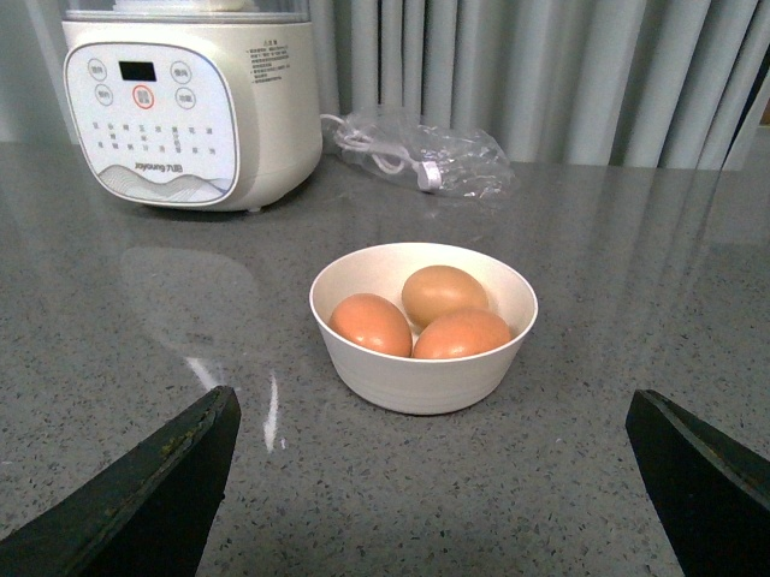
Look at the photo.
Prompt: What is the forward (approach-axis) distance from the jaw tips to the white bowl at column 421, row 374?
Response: Around 0.088 meters.

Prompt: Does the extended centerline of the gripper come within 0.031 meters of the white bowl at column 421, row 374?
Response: Nope.

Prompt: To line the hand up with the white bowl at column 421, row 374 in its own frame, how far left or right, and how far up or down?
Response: 0.007 meters right, 0.065 meters down.

